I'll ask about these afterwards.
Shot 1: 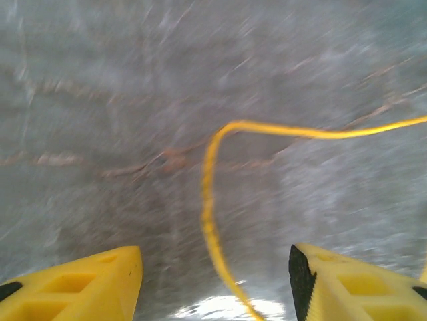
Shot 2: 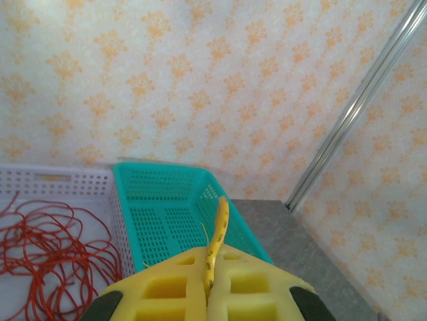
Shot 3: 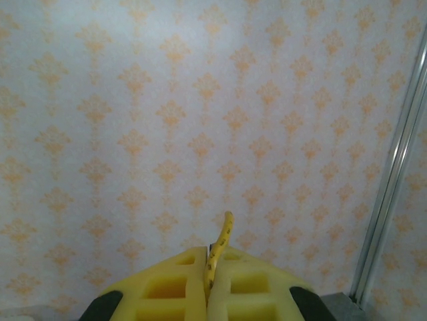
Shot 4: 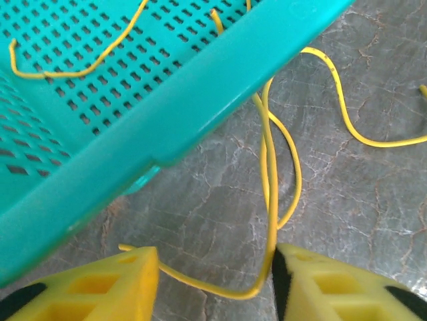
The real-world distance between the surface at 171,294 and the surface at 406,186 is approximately 147 millimeters.
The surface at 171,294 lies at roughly 142 millimeters from the camera.
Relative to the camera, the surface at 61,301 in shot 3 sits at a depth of 574 millimeters.
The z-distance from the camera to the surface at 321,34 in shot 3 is 576 millimeters.
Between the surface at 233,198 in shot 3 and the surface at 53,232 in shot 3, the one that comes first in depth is the surface at 53,232 in shot 3.
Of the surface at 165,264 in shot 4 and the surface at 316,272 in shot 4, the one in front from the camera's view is the surface at 316,272 in shot 4.
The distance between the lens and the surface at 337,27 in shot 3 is 583 millimeters.
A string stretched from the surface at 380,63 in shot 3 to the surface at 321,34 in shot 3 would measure 190 millimeters.
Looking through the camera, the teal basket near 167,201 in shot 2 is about 697 millimeters away.
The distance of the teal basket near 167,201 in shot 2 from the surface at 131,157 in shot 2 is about 152 millimeters.
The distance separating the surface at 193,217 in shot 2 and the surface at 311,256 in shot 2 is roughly 359 millimeters.
